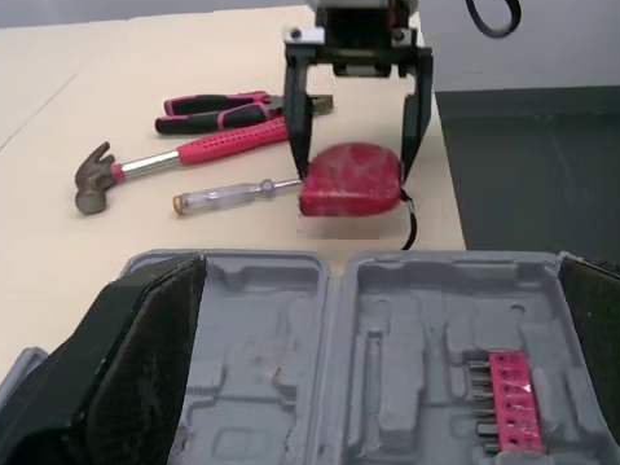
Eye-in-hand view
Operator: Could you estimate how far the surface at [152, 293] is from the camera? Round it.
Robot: 0.08 m
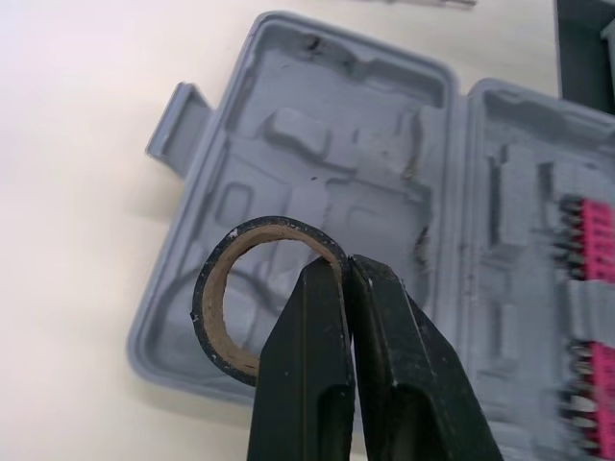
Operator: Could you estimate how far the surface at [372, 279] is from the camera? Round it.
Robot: 0.08 m
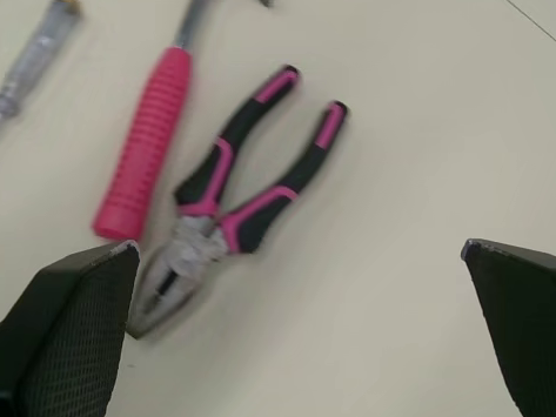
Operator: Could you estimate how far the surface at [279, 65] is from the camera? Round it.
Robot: 0.25 m
